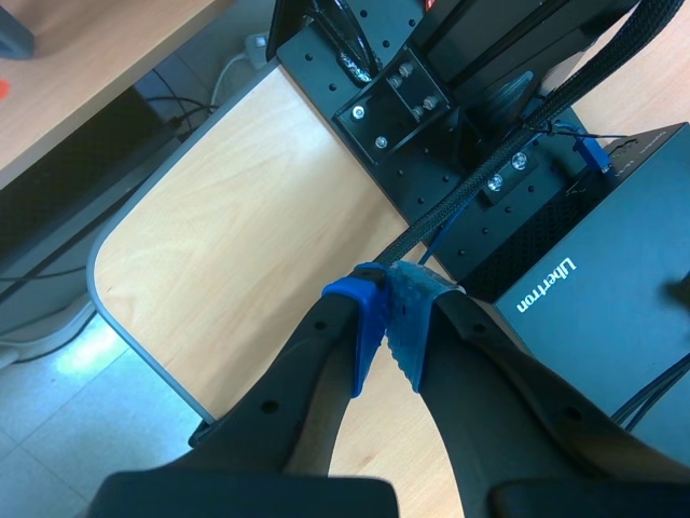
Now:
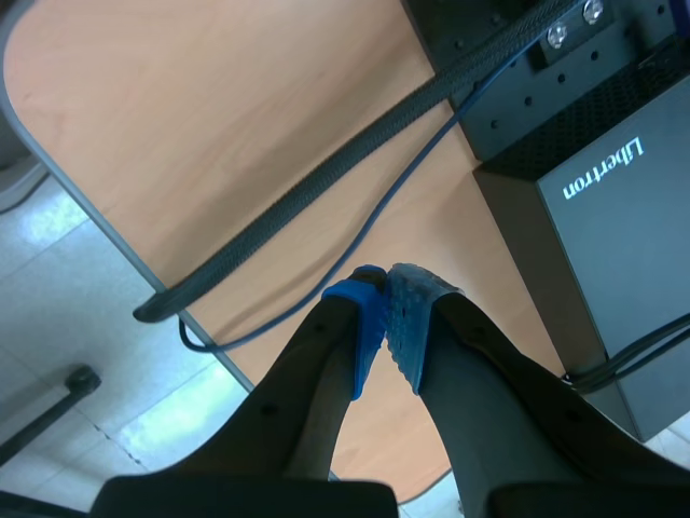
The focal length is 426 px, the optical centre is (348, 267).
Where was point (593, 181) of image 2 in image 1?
[540, 296]
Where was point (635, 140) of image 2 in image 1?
[567, 259]
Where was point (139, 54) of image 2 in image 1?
[186, 247]
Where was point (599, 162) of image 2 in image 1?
[542, 280]
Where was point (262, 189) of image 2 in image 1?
[284, 330]
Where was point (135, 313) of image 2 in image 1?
[189, 441]
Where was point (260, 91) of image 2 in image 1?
[275, 257]
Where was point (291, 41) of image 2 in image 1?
[294, 219]
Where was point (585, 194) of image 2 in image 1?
[537, 307]
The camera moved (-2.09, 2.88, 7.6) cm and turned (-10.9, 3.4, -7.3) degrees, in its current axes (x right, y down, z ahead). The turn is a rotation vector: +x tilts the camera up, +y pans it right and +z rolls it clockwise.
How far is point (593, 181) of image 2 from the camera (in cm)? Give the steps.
Match in image 1: (540, 296)
Lens distortion: small
With the camera's turn undone = (540, 296) rotated by (10.9, -3.4, 7.3) degrees = (510, 237)
Shift in x = 510 - 593 = -83 px
Pixels from centre = 510 - 348 = 162 px
Depth = (focal length * move right - pixels from centre * move ahead) / shift = (426 * (-2.09) - 162 * 7.6) / (-83) = (-890.34 - 1231.2) / (-83) = -2121.54 / (-83) = 25.6 cm
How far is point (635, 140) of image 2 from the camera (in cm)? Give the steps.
Match in image 1: (567, 259)
Lens distortion: small
With the camera's turn undone = (567, 259) rotated by (10.9, -3.4, 7.3) degrees = (543, 205)
Shift in x = 543 - 635 = -92 px
Pixels from centre = 543 - 348 = 195 px
Depth = (focal length * move right - pixels from centre * move ahead) / shift = (426 * (-2.09) - 195 * 7.6) / (-92) = (-890.34 - 1482) / (-92) = -2372.34 / (-92) = 25.8 cm
